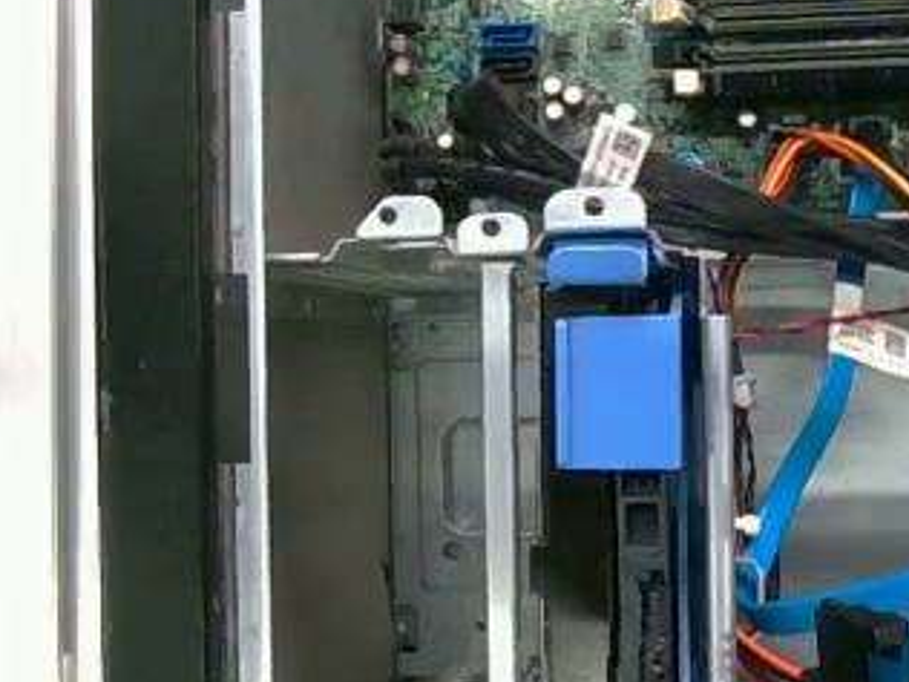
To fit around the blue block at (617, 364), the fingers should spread 2.2 centimeters.
